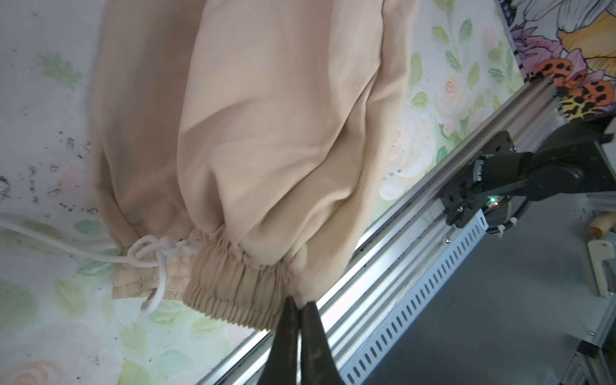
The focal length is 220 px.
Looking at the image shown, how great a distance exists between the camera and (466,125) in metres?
0.377

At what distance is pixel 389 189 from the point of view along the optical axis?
318mm

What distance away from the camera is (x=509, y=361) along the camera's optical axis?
15.53 inches

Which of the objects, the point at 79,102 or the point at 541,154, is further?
the point at 541,154

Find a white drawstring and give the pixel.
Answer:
(156, 257)

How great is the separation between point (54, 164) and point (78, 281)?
0.334 feet

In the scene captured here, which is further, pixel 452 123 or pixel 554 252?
pixel 554 252

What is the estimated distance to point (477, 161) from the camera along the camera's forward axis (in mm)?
363

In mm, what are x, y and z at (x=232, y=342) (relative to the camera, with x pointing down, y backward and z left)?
(162, -239, 76)

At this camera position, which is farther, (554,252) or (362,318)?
(554,252)

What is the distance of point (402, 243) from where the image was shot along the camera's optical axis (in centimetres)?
32.4

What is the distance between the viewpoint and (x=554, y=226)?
46.1 cm

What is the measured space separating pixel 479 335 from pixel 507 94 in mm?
418

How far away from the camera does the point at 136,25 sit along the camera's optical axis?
8.53 inches

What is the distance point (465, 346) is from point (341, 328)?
243 mm

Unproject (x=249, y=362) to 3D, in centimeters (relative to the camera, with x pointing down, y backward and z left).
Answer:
(18.8, -24.7, 5.9)

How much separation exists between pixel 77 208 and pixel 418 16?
0.501 meters

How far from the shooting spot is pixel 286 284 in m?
0.092
